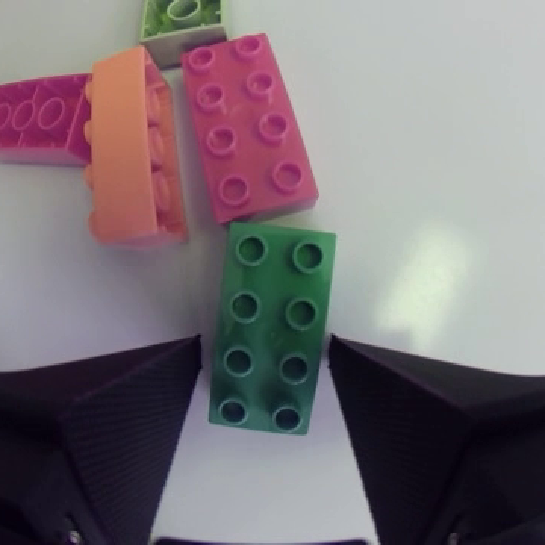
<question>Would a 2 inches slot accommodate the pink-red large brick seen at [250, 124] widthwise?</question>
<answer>yes</answer>
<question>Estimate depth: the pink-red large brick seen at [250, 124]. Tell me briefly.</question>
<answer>Depth: 3.9 inches.</answer>
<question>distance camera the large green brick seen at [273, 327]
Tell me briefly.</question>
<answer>It's about 4.0 inches away.</answer>
